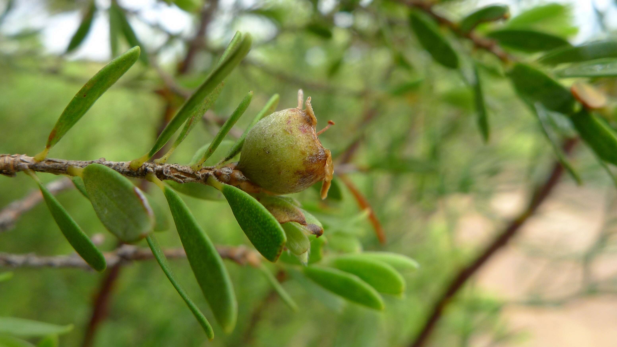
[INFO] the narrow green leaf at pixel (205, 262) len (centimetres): 1.3
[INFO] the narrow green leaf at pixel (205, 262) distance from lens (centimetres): 4.1
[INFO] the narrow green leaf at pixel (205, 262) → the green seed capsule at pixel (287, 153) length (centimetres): 1.2
